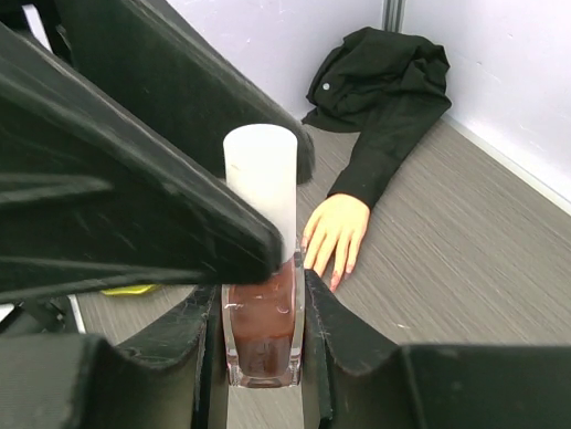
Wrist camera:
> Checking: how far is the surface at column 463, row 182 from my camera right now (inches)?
28.2 inches
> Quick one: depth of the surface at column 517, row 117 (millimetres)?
720 millimetres
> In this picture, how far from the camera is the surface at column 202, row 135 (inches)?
5.0 inches
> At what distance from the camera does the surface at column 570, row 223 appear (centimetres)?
64.8 centimetres
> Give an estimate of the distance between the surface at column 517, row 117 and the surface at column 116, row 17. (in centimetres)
74.9 centimetres
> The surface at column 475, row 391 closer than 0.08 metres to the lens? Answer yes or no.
yes
